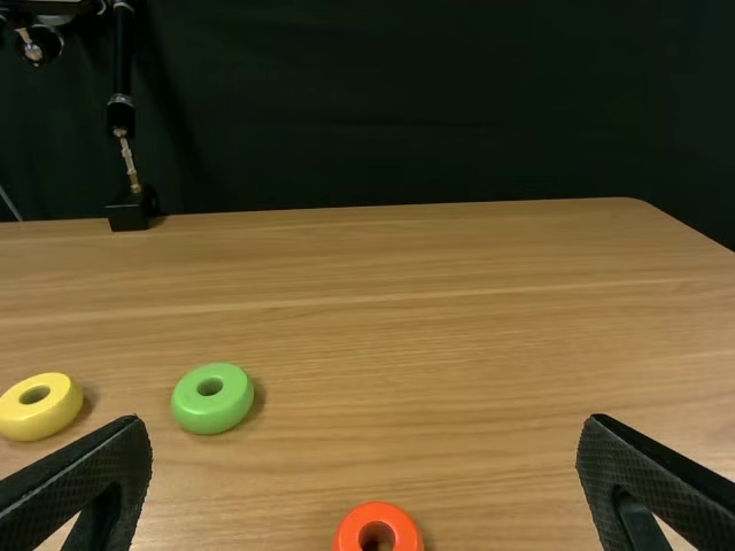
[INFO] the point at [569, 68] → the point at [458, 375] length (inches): 20.5
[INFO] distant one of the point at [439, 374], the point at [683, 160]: point at [683, 160]
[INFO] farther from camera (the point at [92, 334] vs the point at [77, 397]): point at [92, 334]
